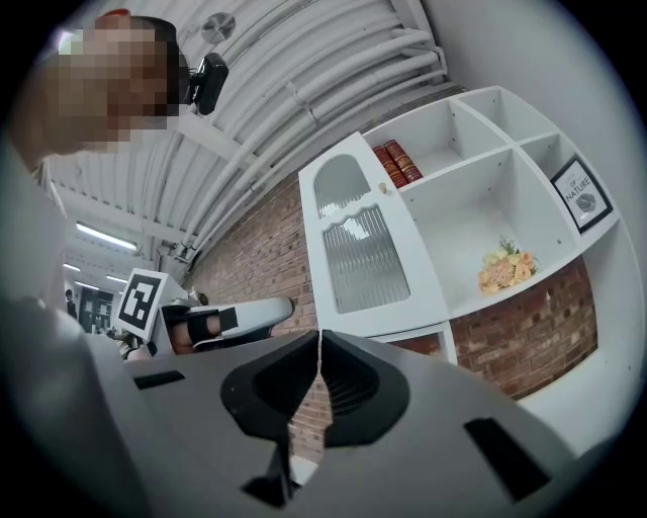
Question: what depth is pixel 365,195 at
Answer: Depth: 0.388 meters.

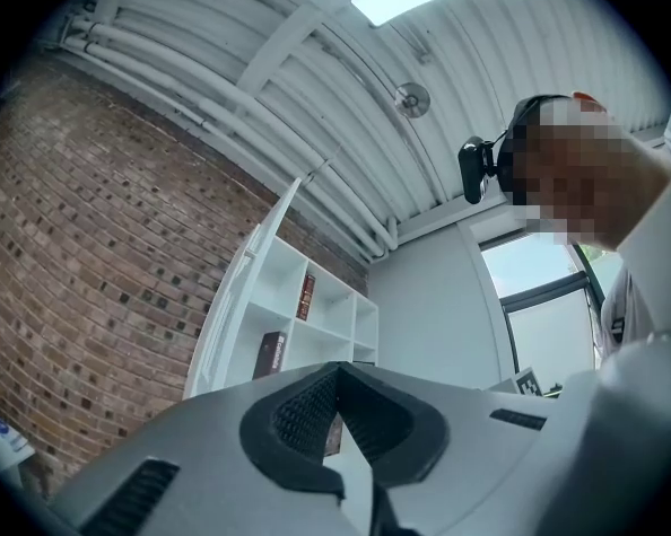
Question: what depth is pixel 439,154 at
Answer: Depth: 1.130 meters.

